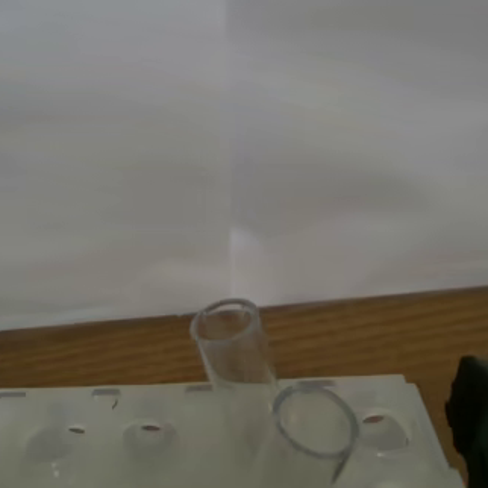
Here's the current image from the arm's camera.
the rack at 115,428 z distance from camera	14.3 centimeters
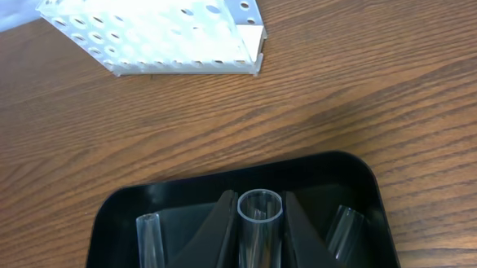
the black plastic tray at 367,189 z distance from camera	16.3 centimeters
